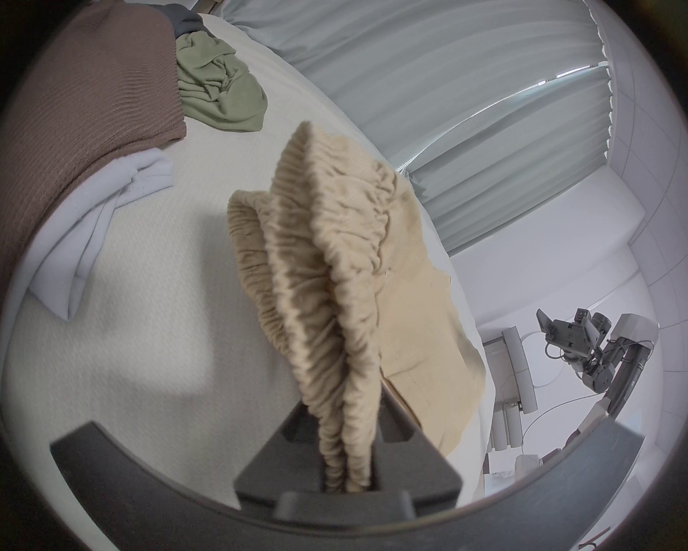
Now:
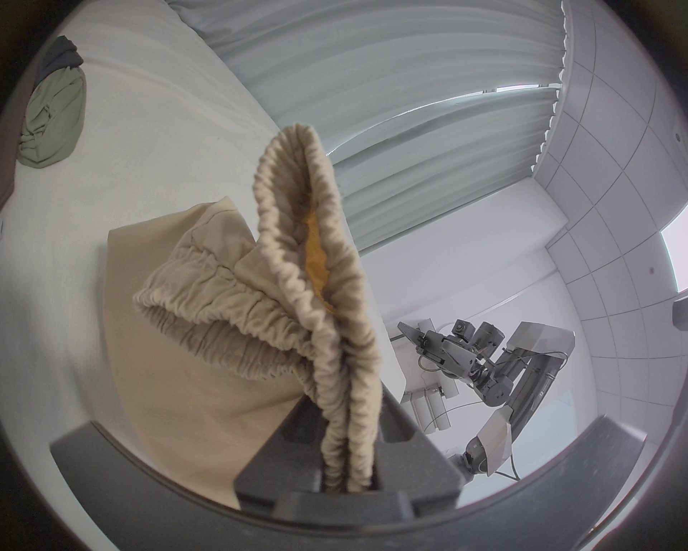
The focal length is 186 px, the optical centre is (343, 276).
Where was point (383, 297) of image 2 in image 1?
[468, 301]
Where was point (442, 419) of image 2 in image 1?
[516, 436]
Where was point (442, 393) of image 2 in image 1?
[520, 408]
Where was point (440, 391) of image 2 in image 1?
[518, 405]
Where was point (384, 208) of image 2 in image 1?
[469, 208]
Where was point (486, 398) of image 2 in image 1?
[595, 383]
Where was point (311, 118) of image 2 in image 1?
[393, 124]
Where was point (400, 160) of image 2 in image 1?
[482, 158]
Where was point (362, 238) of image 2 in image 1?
[451, 238]
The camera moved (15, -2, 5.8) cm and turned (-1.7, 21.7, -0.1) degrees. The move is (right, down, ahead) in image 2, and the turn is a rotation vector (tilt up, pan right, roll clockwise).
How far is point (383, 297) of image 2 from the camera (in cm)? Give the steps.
Match in image 1: (468, 301)
Lens distortion: too large to triangulate
Depth ≈ 215.0 cm
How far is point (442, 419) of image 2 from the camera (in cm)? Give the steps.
Match in image 1: (516, 436)
Lens distortion: too large to triangulate
Depth ≈ 177.3 cm
